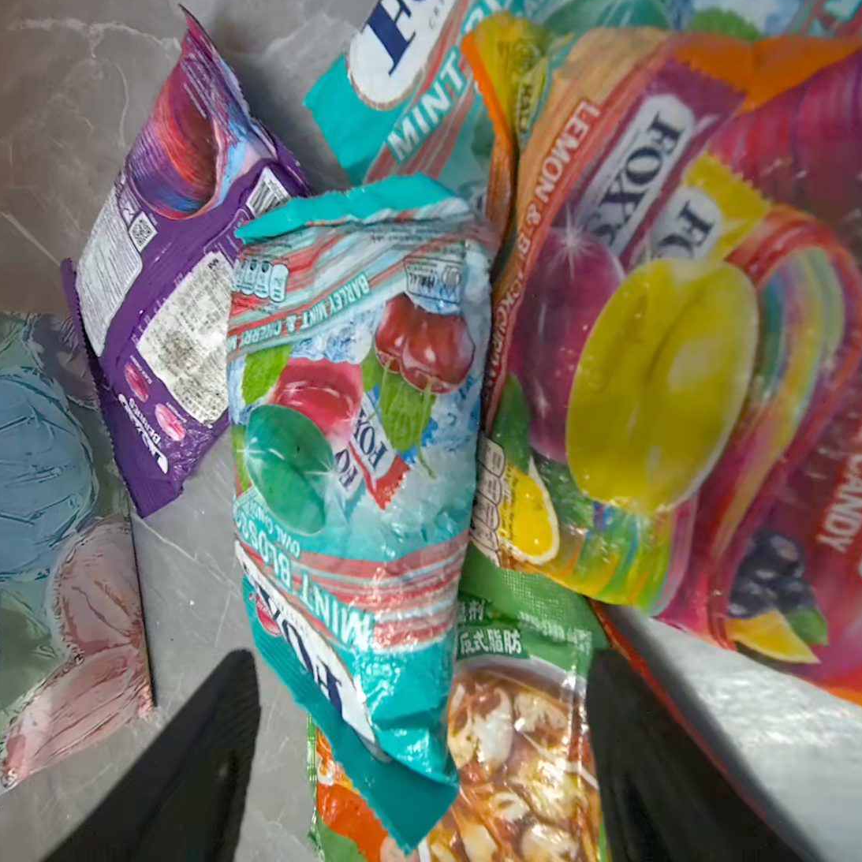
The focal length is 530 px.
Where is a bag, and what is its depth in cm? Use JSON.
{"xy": [362, 275], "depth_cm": 14.6}
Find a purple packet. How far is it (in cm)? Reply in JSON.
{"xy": [210, 169], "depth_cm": 22.3}
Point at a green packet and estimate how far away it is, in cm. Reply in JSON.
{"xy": [525, 811], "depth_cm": 15.7}
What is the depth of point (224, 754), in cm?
8.0
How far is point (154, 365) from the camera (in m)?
0.235
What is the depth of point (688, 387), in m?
0.101
